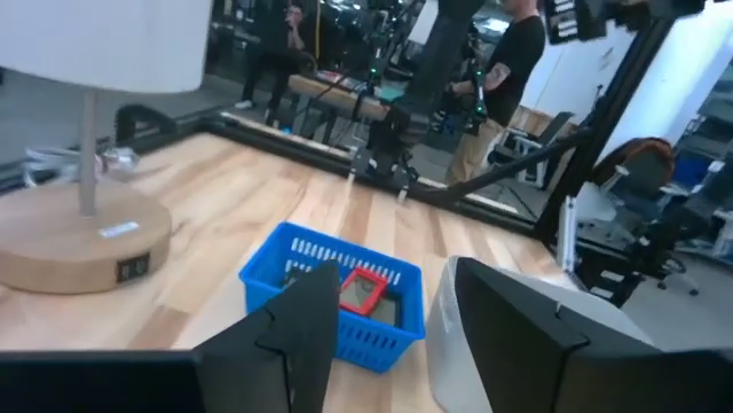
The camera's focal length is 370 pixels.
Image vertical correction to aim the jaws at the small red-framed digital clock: down
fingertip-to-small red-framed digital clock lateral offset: left: 1.7 centimetres
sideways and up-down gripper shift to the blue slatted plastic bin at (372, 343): left: 0.8 centimetres, then down: 14.8 centimetres
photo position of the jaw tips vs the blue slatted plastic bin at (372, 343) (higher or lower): higher
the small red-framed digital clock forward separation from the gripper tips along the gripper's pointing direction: 20.4 centimetres
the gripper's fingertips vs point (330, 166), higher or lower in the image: lower
